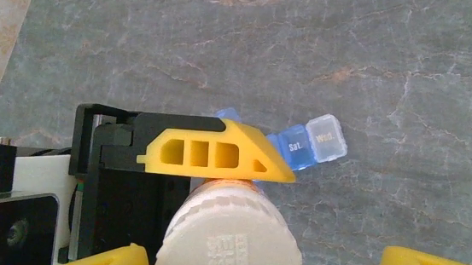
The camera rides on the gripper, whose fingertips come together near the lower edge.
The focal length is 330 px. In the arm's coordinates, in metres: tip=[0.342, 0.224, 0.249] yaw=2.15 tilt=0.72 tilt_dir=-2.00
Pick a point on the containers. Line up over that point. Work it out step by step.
Containers: at (304, 146)
Spot straight below the gripper: (264, 262)
Error right in the image: about -0.055 m, after correcting for the viewing angle (in raw pixels, the point is right of the landing spot)
Error up in the image: about 0.056 m
Image right, in the arm's axes = (cos(yaw), sin(yaw)) = (cos(2.15), sin(2.15)) = (-0.547, 0.837)
Image up, in the arm's axes = (-sin(yaw), cos(yaw)) = (-0.837, -0.547)
Move = error right * image right + error up * image up = -0.055 * (-0.547, 0.837) + 0.056 * (-0.837, -0.547) = (-0.017, -0.077) m
Target = tip + move = (0.342, 0.224) + (-0.017, -0.077) = (0.325, 0.147) m
Length of the move = sqrt((-0.017)^2 + (-0.077)^2) = 0.079 m
Lined up already (within 0.02 m)? 0.079 >= 0.02, so no
